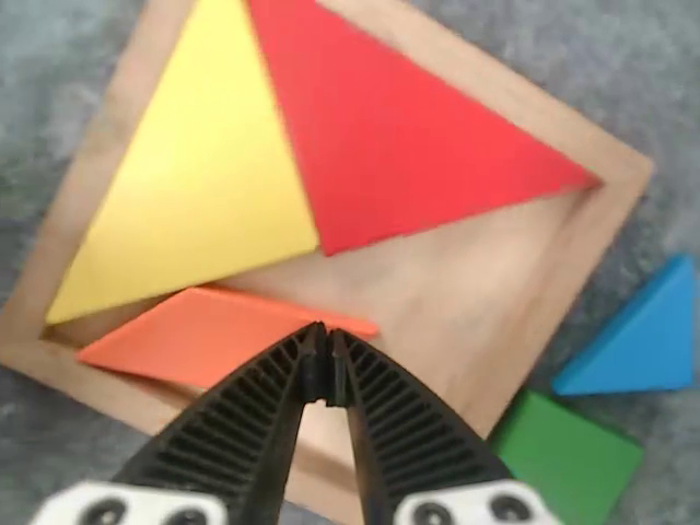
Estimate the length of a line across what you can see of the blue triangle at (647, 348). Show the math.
Actual size ≈ 2.5 cm
Endpoints: (615, 317), (685, 385)
Size in the image = √((685 - 615)² + (385 - 317)²) = 98 px
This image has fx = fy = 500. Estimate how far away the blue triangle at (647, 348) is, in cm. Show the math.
Distance from the camera = focal length · actual size / size in the image = 500 · 2.5 / 98 = 12.8 cm
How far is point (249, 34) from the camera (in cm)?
11.4
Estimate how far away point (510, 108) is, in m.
0.119
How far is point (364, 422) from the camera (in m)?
0.093
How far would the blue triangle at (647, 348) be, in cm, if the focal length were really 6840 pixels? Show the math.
Distance from the camera = focal length · actual size / size in the image = 6840 · 2.5 / 98 = 174.5 cm
